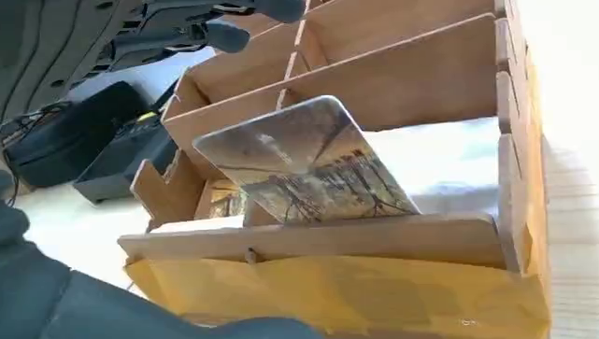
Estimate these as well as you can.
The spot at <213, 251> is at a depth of 18.0 centimeters.
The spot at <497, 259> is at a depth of 11.8 centimeters.
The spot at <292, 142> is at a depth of 11.1 centimeters.
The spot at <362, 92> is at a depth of 18.6 centimeters.
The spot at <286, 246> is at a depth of 15.5 centimeters.
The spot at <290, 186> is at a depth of 12.9 centimeters.
